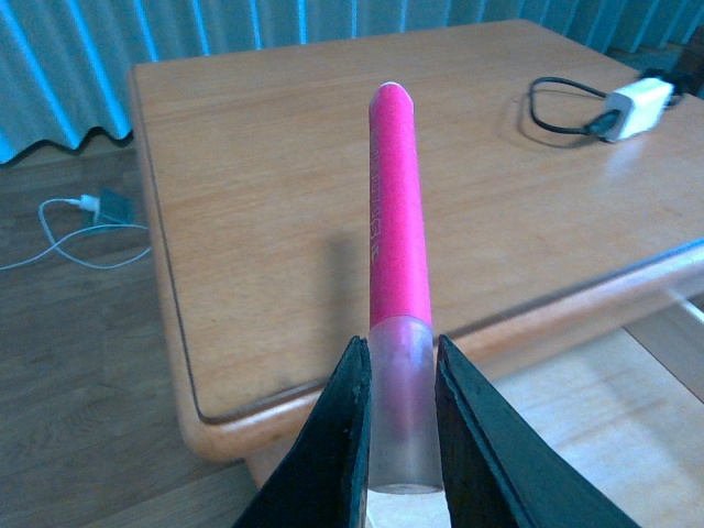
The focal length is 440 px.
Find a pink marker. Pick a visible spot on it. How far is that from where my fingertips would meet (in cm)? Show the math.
Where the fingertips would meet: pixel (395, 349), depth ~ 10.2 cm
Pink marker: pixel (404, 451), depth ~ 8.9 cm
Ahead = object depth - fingertip depth = 8.9 - 10.2 = -1.3 cm
Right of the fingertips ~ 0.1 cm
Down from the fingertips ~ 1.9 cm
Straight-line distance = sqrt(ahead**2 + right**2 + down**2) = sqrt((-1.3)**2 + 0.1**2 + 1.9**2) = 2.3 cm
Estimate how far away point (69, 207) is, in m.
1.038
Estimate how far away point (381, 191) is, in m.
0.136
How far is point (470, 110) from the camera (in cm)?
36.9
